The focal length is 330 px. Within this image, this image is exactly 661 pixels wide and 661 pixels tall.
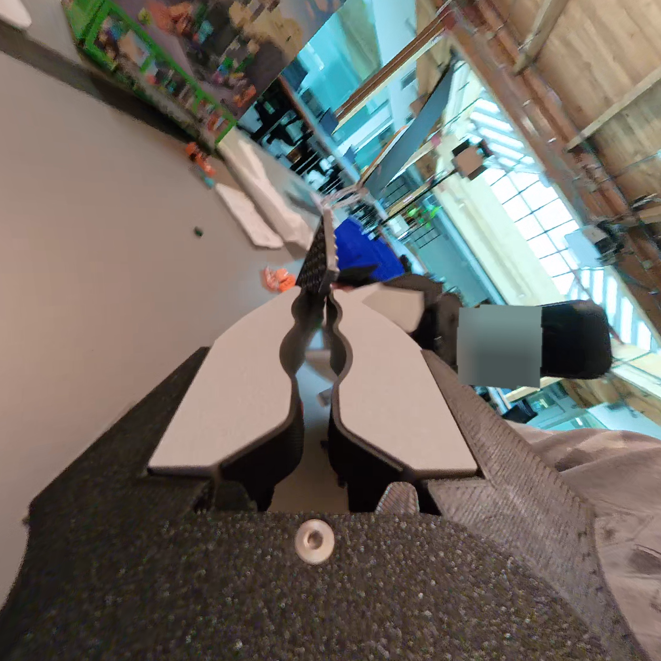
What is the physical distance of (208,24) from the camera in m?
0.354

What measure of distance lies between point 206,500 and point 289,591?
23 millimetres

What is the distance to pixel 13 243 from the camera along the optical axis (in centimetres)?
16.5

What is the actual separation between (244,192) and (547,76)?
5.475 m

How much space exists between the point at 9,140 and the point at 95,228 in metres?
0.068

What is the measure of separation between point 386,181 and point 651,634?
1264 millimetres

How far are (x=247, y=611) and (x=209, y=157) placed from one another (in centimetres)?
54.8

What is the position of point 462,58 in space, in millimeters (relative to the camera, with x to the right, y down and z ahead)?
(1913, -4016, 4685)

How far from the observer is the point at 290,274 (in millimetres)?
461

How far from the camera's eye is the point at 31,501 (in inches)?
4.85

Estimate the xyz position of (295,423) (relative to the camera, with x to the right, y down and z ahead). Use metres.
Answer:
(-0.008, 0.021, 0.075)

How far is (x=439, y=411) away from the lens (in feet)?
0.255

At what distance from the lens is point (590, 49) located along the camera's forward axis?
3.350 metres

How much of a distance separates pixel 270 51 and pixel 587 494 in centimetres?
61.1

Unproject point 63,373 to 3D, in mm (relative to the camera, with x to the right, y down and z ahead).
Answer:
(-131, 21, 155)

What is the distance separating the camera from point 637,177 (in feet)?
12.550

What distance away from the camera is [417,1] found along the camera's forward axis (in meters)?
4.764

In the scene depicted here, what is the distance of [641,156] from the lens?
362.2 centimetres
